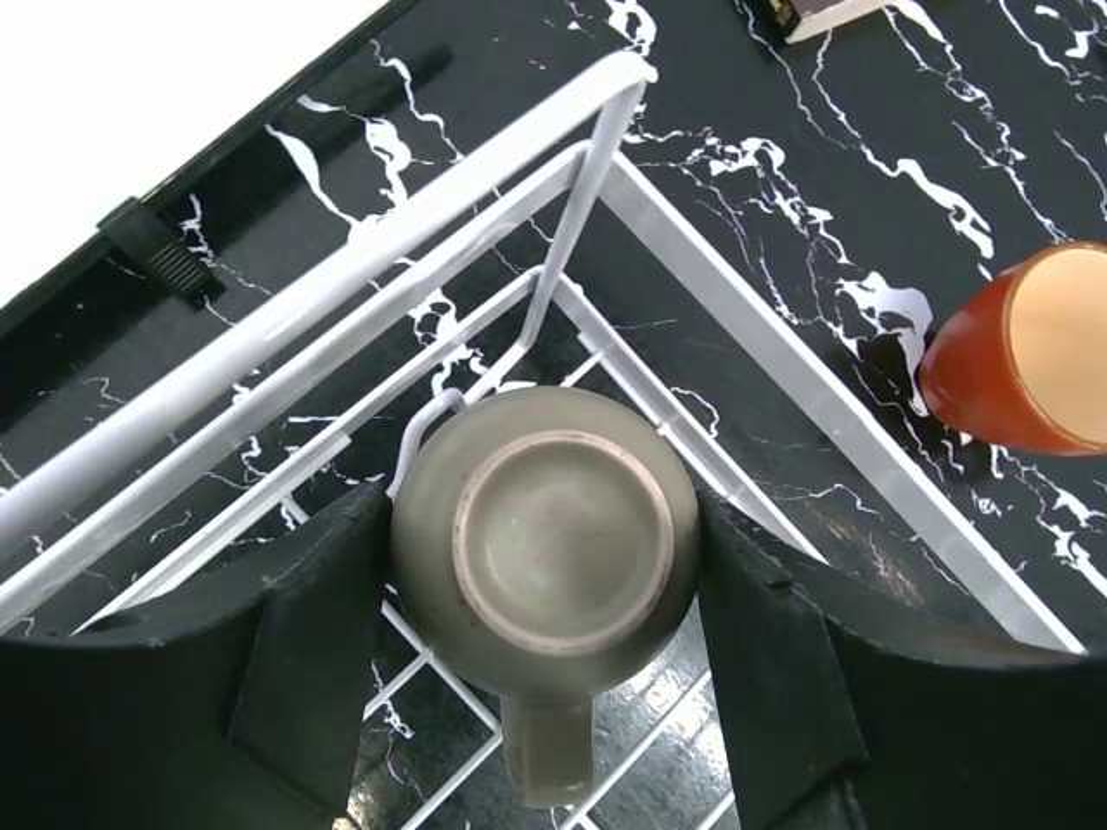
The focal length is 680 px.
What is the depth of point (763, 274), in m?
0.246
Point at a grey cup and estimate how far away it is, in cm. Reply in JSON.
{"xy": [557, 540], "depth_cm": 11.6}
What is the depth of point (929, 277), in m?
0.258
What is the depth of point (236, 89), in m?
0.194
